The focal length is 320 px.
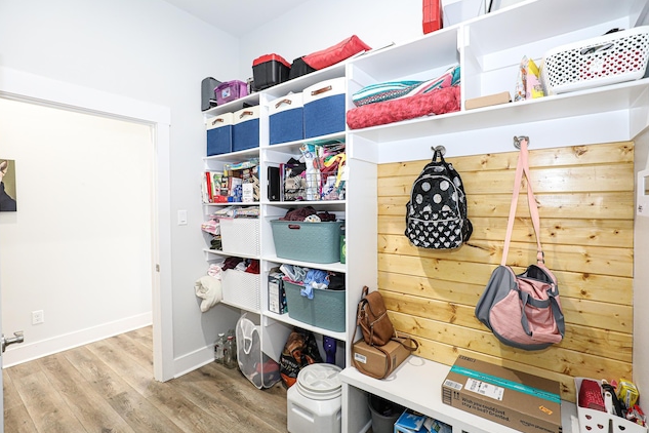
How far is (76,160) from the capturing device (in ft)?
10.2

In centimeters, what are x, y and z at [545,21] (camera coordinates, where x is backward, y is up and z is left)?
(-133, 81, -92)

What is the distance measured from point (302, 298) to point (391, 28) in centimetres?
175

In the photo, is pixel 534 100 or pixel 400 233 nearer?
pixel 534 100

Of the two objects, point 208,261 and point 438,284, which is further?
point 208,261

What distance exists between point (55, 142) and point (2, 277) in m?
1.25

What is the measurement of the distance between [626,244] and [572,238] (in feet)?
0.59

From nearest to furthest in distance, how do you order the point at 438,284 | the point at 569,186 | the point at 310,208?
the point at 569,186 < the point at 438,284 < the point at 310,208

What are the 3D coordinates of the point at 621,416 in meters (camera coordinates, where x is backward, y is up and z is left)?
(-1.15, -0.71, -1.07)

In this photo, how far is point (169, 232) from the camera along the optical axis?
2399mm

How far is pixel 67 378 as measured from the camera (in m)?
2.48

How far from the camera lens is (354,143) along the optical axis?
1787 mm

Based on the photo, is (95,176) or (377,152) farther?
(95,176)

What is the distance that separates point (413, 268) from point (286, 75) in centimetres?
152

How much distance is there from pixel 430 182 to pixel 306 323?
1.15m

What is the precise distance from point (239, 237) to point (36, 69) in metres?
1.53

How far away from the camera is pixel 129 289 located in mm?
3509

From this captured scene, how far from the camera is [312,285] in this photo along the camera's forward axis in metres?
1.95

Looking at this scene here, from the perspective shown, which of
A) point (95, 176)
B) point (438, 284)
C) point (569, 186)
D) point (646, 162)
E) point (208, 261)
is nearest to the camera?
point (646, 162)

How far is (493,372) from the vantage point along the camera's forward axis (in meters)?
1.53

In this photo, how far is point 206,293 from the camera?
253 cm

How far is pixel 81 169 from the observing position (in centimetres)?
315

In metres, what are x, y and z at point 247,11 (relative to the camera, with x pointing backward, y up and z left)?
(-2.49, 1.58, 0.60)
